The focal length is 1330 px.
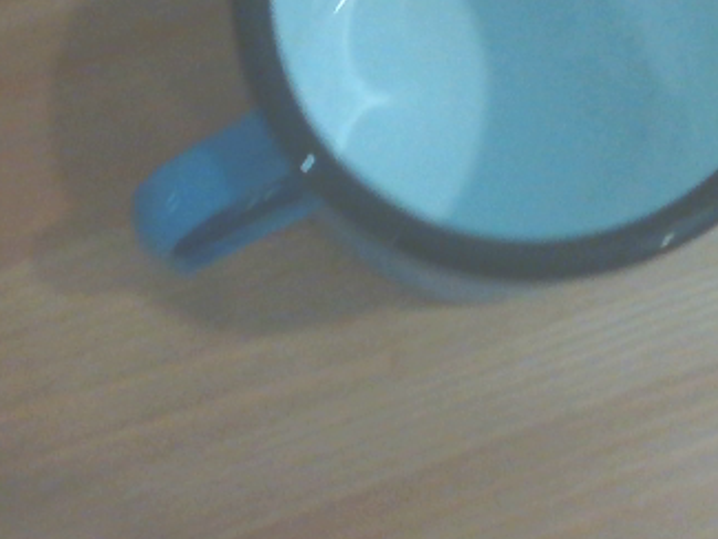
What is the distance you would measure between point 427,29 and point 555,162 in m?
0.037

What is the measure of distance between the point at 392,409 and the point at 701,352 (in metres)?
0.062

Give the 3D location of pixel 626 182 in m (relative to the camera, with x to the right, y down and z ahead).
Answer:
(0.052, -0.017, 0.266)

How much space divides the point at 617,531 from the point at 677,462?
1.8 centimetres

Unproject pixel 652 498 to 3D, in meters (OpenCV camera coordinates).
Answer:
(0.057, 0.045, 0.268)

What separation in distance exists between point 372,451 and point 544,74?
83mm

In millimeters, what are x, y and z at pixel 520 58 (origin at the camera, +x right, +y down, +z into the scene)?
(32, -42, 272)

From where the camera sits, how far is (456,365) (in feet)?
0.885

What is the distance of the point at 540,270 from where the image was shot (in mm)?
202

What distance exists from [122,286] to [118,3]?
0.197 ft

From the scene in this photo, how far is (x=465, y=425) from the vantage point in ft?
0.880

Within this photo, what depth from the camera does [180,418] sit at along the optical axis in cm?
26.7

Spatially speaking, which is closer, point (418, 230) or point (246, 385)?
point (418, 230)

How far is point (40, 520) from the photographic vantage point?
26.4 centimetres

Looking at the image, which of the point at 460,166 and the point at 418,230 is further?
the point at 460,166

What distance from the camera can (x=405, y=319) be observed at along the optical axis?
0.888 ft

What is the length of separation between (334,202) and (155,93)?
88 millimetres

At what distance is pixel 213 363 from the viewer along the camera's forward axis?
269mm

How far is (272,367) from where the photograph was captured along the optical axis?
0.882 ft

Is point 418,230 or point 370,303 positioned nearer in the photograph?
point 418,230

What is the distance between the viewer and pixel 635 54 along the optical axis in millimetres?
267
